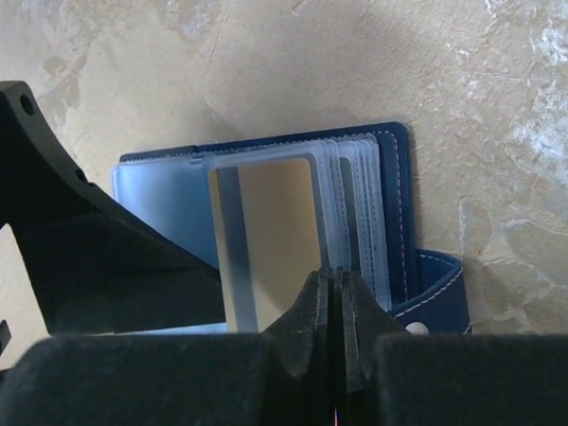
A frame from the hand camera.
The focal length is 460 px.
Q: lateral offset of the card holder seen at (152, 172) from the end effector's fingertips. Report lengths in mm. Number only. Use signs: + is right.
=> -87
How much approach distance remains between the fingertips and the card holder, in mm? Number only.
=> 66
